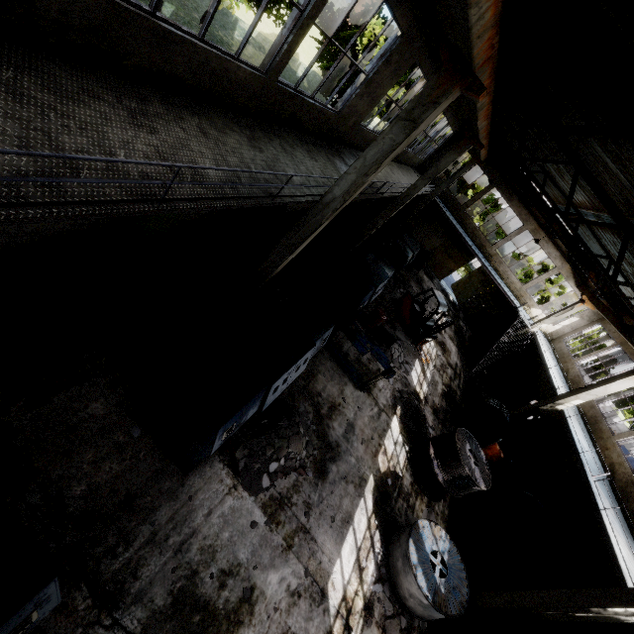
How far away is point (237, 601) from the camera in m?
5.85

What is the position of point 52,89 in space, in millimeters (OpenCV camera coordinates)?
(-3160, -2722, 3795)

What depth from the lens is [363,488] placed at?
9406 mm

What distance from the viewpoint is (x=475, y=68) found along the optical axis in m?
5.52

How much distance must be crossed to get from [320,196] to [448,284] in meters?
27.7

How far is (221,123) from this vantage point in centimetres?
636

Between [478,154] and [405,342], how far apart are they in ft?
42.0

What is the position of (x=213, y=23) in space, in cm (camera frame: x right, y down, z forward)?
(-797, -2261, 2441)

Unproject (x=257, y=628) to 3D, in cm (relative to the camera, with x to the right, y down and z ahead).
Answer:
(-110, 574, 584)

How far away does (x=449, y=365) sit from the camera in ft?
64.1

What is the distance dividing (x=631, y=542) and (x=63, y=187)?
59.4 ft

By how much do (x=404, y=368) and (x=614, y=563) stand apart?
348 inches

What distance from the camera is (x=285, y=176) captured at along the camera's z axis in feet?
23.5

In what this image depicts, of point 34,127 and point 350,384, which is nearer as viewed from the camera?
point 34,127

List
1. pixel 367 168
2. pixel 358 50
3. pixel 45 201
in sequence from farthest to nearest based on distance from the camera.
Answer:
pixel 358 50
pixel 367 168
pixel 45 201

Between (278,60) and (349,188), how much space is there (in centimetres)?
295

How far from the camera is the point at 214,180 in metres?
5.12

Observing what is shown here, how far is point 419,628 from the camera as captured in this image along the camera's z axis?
27.0 ft

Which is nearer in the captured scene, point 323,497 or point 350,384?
point 323,497

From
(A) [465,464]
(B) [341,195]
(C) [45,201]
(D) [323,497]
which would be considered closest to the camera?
(C) [45,201]

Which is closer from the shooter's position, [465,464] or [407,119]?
[407,119]

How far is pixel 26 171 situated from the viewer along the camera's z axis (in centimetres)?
303

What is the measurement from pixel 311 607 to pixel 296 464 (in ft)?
9.20
